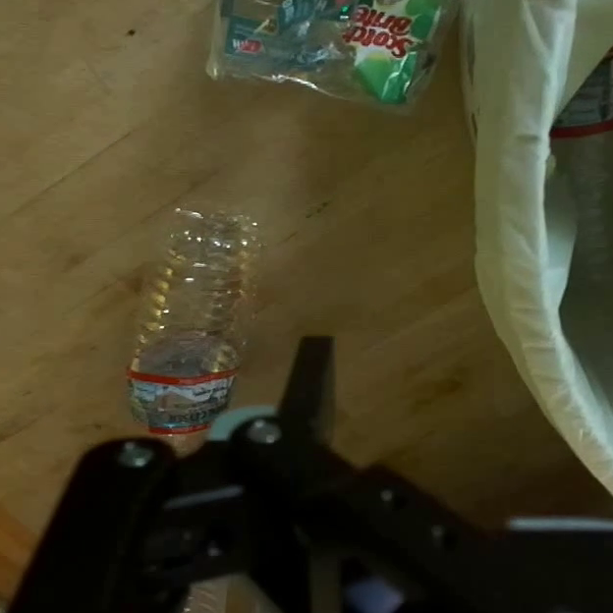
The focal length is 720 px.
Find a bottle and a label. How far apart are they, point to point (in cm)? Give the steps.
Bottle: at (198, 289), depth: about 47.3 cm
Label: at (176, 402), depth: about 50.0 cm
Offset across the image: about 8.2 cm
Depth offset = 50.0 - 47.3 = 2.7 cm
Straight-line distance = sqrt(offset across the image^2 + depth offset^2) = sqrt(8.2^2 + 2.7^2) = 8.6 cm
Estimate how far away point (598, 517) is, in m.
0.622
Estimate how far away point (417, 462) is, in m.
0.571
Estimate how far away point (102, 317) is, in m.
0.475
